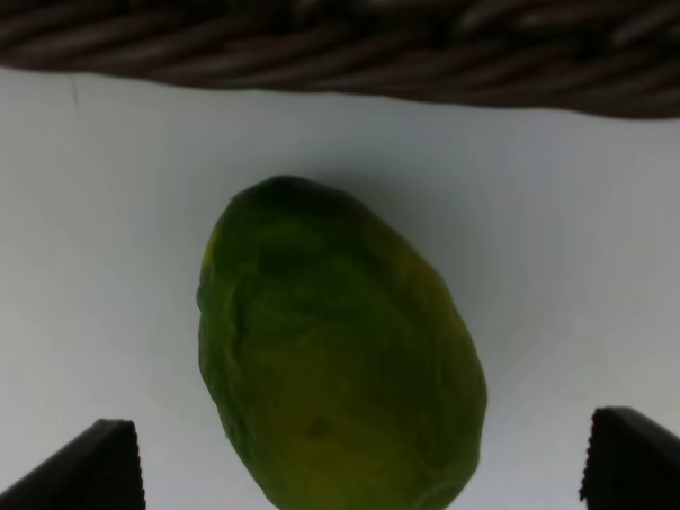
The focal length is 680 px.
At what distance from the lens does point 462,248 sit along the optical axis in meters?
0.175

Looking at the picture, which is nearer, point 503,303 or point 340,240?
point 340,240

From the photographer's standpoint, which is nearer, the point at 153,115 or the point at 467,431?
the point at 467,431

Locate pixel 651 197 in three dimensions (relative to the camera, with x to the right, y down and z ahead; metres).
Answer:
(0.080, -0.015, 0.176)

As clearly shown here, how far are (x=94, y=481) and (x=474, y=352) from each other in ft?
0.243

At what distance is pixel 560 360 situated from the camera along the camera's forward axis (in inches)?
6.99

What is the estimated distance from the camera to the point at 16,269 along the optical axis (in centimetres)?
17.1

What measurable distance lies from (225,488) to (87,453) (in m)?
0.081

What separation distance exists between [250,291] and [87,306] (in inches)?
2.68

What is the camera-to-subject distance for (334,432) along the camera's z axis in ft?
0.397

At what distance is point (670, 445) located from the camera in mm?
101

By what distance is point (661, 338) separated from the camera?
178 mm

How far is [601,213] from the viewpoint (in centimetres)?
17.6

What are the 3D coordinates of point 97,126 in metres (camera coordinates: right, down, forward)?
(-0.060, -0.032, 0.171)

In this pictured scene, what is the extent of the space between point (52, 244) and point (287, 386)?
84 millimetres

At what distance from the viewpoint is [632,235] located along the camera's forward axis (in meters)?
0.176

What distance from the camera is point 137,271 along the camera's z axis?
17.3 centimetres

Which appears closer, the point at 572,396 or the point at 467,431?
the point at 467,431

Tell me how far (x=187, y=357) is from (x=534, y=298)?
9.0 cm

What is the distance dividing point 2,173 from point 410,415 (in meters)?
0.117

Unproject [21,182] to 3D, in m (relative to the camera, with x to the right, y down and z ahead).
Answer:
(-0.078, -0.018, 0.170)
